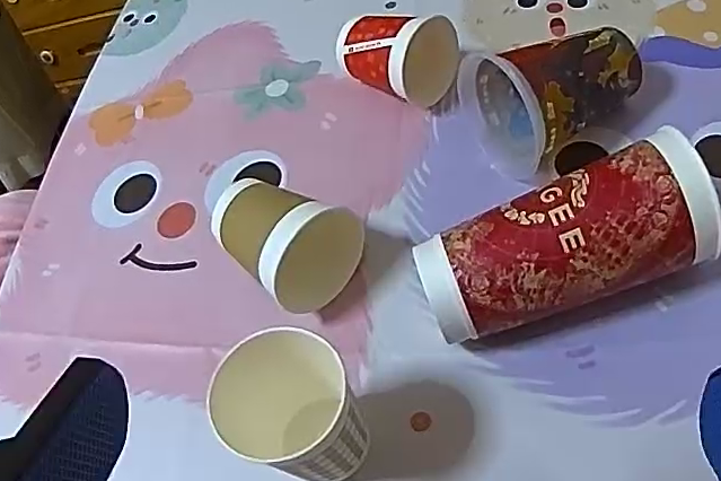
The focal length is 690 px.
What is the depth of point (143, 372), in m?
0.451
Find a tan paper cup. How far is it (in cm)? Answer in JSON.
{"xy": [281, 402], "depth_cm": 39.6}
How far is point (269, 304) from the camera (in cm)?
47.1
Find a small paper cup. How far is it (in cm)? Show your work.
Pixel: (399, 57)
Endpoints: (397, 98), (399, 15)
Size in the image = sqrt((399 - 397)^2 + (98 - 15)^2) = 83 px
Actual size ≈ 6.5 cm
Depth = focal length * actual size / size in the image = 690 * 6.5 / 83 = 54.0 cm
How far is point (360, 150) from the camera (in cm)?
54.4
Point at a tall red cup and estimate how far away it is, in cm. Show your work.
Pixel: (639, 213)
Endpoints: (429, 298), (713, 183)
Size in the image = sqrt((713 - 429)^2 + (298 - 183)^2) = 306 px
Actual size ≈ 17.4 cm
Depth = focal length * actual size / size in the image = 690 * 17.4 / 306 = 39.2 cm
